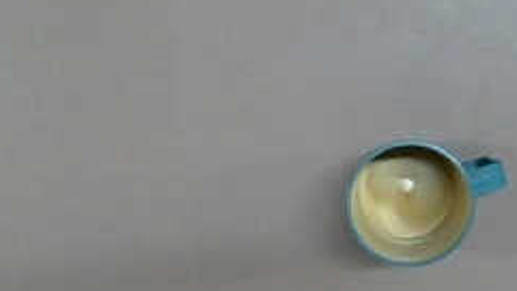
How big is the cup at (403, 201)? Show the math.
Real size ~ 9.1 cm
Edge pixels: (351, 189), (472, 218)
Size in the image = sqrt((472 - 351)**2 + (218 - 189)**2) = 124 px
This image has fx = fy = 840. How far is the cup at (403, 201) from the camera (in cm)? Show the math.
Depth = focal length * real size / size in the image = 840 * 9.1 / 124 = 61.6 cm
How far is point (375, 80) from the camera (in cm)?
61.5
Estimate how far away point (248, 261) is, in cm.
64.2
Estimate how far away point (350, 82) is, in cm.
61.6
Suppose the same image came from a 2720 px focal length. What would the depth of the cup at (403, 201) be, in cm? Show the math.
Depth = focal length * real size / size in the image = 2720 * 9.1 / 124 = 199.6 cm
